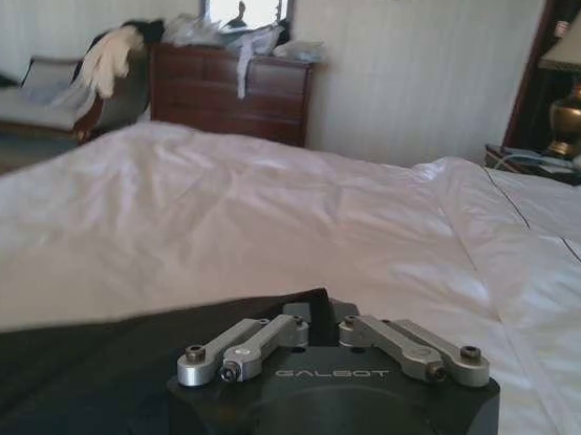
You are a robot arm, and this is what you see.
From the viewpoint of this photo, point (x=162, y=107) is 3.03 m away.
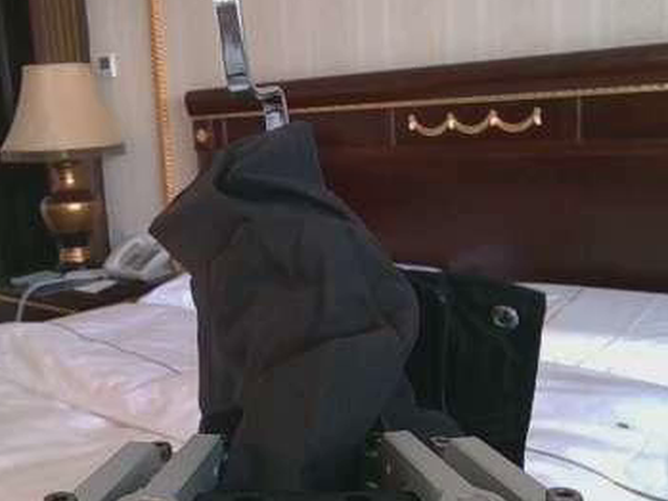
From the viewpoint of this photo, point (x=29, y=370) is 1.52 m away.
